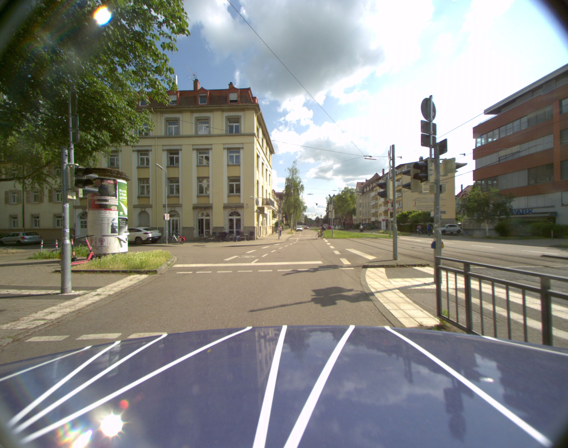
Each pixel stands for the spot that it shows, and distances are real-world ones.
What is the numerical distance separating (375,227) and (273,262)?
199 feet

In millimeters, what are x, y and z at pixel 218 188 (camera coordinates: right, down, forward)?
(-7593, -4332, 22834)

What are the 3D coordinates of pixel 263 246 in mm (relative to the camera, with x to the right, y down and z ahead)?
(-1911, 1827, 17932)

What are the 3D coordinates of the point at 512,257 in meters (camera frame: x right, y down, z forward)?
(11.05, 1.53, 9.69)

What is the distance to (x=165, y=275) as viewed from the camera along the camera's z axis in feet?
23.1

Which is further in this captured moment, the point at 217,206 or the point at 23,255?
the point at 217,206

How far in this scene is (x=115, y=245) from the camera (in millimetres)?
9241

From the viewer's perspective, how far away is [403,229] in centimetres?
3830

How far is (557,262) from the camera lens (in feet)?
27.3

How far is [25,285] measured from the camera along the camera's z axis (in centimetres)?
579

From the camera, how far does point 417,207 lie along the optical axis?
4233 cm

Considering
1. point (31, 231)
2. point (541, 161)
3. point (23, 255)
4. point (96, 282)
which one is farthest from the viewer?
point (541, 161)

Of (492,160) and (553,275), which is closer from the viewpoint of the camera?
(553,275)

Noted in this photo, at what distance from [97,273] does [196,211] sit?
55.5ft

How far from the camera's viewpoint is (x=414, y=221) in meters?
33.9

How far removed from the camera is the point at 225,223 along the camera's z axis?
22.9m

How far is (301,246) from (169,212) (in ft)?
55.1

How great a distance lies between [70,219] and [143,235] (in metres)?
13.7

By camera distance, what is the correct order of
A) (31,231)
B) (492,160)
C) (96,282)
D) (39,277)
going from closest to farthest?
(96,282) < (39,277) < (31,231) < (492,160)

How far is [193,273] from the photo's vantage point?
7395 millimetres

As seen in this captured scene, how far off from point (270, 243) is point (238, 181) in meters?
10.9

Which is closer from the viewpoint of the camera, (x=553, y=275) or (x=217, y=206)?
(x=553, y=275)

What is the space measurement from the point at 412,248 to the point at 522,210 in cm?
3458
